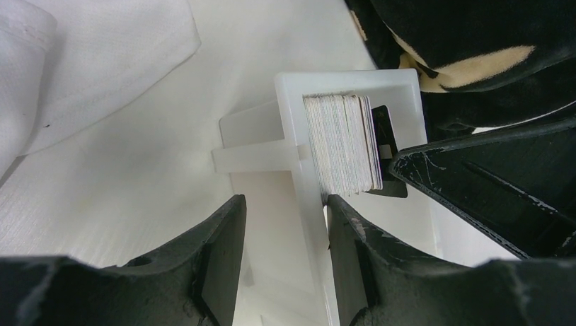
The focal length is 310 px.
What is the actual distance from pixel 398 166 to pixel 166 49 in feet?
0.458

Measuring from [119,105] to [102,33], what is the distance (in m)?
0.034

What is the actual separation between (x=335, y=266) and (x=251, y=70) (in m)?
0.146

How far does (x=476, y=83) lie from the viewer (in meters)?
0.278

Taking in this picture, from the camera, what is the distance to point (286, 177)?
15.3 cm

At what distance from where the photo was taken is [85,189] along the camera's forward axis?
0.479ft

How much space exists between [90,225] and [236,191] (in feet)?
0.264

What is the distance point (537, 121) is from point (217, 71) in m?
0.170

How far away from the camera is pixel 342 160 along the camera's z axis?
6.17 inches

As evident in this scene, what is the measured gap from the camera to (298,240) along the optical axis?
0.156 m

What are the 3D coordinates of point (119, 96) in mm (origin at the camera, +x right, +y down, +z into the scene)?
(-86, -34, 156)

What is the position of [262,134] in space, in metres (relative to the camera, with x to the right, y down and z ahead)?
(-0.014, -0.015, 0.161)

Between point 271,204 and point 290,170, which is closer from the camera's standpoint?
point 290,170

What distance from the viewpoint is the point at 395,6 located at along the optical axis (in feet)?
0.826

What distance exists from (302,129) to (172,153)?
82mm

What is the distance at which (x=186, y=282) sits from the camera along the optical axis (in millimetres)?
61

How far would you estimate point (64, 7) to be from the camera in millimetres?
136

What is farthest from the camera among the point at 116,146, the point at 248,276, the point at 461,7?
the point at 461,7

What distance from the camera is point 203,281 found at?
73mm

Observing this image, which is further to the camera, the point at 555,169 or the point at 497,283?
the point at 555,169

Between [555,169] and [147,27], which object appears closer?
[555,169]

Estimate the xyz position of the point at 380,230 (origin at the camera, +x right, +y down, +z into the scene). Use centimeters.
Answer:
(2.9, 2.1, 9.6)

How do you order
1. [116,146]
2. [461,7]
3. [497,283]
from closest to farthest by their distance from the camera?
1. [497,283]
2. [116,146]
3. [461,7]
